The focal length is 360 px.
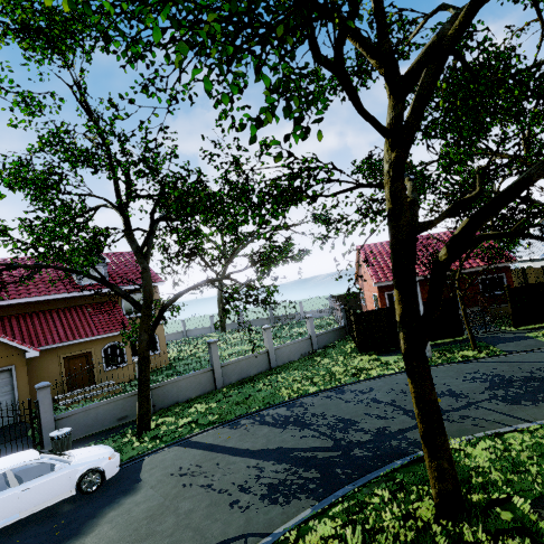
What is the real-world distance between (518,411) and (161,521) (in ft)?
33.3

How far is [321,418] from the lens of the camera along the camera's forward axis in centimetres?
1275

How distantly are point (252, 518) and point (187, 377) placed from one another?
1109cm

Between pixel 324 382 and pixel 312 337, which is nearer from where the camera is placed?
pixel 324 382

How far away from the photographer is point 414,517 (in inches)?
273

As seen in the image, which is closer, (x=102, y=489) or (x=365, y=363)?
(x=102, y=489)

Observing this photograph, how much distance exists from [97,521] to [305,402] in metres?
7.88

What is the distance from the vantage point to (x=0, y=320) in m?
22.5

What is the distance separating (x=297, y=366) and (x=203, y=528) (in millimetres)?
13257

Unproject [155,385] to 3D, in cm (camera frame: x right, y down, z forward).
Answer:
(-532, 525, 1740)

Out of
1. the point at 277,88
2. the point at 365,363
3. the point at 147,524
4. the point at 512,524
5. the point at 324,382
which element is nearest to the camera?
the point at 277,88

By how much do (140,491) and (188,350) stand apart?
24009mm

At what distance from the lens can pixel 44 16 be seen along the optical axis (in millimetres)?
10094

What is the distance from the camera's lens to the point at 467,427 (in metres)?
9.97

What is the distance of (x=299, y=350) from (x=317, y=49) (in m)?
19.6

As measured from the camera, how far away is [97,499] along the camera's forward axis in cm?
1026

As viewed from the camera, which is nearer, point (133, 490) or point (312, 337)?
point (133, 490)

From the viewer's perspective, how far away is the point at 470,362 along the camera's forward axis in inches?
626

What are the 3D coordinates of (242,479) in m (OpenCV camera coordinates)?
(-0.72, 5.44, 9.69)

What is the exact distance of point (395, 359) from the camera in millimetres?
18502

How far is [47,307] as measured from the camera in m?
24.2

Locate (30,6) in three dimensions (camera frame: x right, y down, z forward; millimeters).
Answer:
(-6530, -7294, 10268)

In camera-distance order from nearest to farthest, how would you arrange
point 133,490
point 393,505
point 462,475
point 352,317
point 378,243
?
point 393,505 → point 462,475 → point 133,490 → point 352,317 → point 378,243
